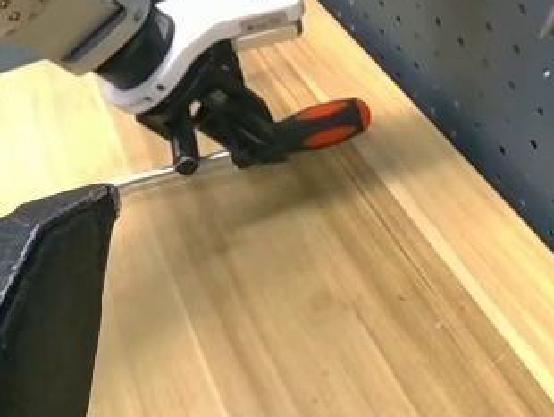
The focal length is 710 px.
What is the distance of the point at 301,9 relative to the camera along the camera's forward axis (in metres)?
0.358

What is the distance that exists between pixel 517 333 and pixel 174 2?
0.792ft

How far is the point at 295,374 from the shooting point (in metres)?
0.342

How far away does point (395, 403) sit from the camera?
32.8 centimetres

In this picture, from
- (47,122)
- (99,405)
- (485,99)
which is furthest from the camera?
(47,122)

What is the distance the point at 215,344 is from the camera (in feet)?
1.173

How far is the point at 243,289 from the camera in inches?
14.89

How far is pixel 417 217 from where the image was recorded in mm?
400

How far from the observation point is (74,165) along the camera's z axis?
1.509ft

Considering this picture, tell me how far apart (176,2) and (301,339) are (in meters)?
0.185

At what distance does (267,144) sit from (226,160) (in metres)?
0.040

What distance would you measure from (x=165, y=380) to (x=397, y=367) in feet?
0.360

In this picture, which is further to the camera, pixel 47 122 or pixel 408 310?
pixel 47 122

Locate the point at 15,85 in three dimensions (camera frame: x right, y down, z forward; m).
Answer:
(-0.198, -0.094, 0.529)

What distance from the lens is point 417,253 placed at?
0.383m

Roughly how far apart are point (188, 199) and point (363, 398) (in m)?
0.162

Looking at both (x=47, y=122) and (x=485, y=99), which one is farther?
(x=47, y=122)

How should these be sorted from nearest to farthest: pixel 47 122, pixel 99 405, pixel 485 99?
pixel 99 405 → pixel 485 99 → pixel 47 122

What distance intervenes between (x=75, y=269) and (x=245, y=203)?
1.098 feet

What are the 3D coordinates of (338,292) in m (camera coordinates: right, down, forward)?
(0.032, 0.043, 0.372)

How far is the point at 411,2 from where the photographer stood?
17.21 inches

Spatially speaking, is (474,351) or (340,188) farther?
(340,188)

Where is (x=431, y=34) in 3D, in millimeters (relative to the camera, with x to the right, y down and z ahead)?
(97, -108, 429)
